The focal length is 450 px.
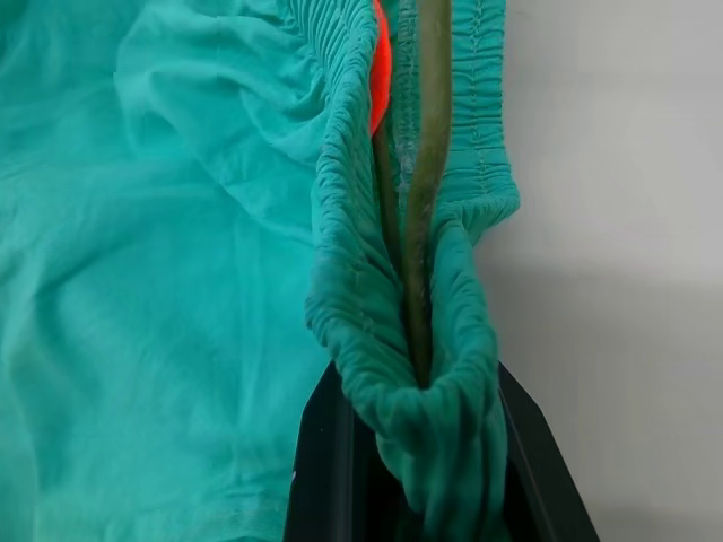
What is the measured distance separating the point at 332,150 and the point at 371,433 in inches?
1.79

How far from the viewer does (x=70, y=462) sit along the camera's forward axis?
11.8 centimetres

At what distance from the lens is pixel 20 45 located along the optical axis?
16.5 cm

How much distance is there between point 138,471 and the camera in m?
0.11

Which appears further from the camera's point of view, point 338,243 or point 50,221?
point 50,221

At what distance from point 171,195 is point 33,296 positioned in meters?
0.05

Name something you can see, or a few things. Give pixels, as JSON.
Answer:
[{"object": "gathered waistband", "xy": [452, 374]}, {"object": "hanger wire", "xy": [428, 169]}]

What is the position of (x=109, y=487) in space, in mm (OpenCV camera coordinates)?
(-63, 55, 113)

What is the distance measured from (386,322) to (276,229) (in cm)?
6.4

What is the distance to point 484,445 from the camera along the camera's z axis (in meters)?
0.06

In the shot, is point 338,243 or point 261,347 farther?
point 261,347

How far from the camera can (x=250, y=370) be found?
0.367ft

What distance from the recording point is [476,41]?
0.11m

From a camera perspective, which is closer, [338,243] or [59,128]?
[338,243]

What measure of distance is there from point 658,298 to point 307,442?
12.6 centimetres

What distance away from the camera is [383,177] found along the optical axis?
0.282ft

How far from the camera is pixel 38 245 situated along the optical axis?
13.5 centimetres

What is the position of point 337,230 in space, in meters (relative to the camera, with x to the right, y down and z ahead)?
(-0.003, -0.006, 0.069)
